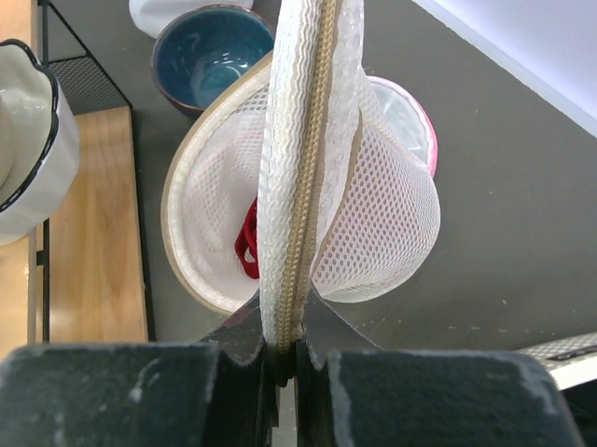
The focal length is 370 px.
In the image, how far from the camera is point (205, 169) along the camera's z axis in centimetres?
26.5

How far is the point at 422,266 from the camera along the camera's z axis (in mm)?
383

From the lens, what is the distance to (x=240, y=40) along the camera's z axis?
1.416 feet

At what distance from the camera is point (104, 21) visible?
1.608ft

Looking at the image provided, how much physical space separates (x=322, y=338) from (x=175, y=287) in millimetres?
334

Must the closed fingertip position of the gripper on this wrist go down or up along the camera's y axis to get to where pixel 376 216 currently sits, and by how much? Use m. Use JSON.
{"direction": "up", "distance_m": 0.027}

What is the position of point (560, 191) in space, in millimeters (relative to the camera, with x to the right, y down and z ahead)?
(292, -39, 403)

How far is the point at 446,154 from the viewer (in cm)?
42.0

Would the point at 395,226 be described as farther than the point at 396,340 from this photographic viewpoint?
No

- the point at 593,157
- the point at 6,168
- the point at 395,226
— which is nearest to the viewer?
the point at 6,168

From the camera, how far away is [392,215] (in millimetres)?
258

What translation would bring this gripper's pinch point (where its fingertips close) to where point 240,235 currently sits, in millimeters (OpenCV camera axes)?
(-44, -13, 154)

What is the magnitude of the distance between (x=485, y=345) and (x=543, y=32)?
0.367 m

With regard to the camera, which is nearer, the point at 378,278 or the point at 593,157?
the point at 378,278

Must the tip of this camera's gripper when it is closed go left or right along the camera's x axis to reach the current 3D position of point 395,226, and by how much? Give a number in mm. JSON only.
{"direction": "right", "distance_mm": 73}

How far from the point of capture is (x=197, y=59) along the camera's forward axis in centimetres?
43.9

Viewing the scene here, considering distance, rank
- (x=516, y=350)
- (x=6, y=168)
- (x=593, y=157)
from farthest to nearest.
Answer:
(x=593, y=157) > (x=516, y=350) > (x=6, y=168)

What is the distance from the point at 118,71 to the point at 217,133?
0.304 meters

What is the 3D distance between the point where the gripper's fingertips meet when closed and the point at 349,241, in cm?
9.6

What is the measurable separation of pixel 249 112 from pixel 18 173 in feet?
0.463

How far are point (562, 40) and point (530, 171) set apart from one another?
0.156 meters

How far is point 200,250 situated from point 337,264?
102mm

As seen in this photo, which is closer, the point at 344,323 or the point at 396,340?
the point at 344,323

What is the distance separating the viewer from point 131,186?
40.5 cm

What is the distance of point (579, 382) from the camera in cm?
20.2

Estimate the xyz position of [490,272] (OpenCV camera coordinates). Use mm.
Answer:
(200, 48, 379)

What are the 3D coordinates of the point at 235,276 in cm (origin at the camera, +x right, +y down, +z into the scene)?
(-4.8, 3.8, 28.0)
